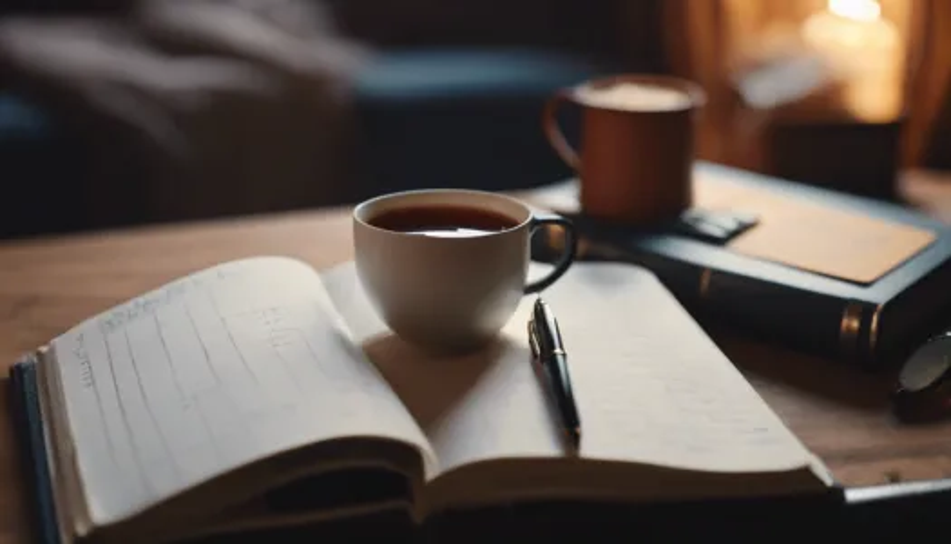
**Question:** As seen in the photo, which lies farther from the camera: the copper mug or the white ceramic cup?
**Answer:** the copper mug

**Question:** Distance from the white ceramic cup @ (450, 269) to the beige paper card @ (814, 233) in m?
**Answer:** 0.281 m

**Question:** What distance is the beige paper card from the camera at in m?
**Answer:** 0.924 m

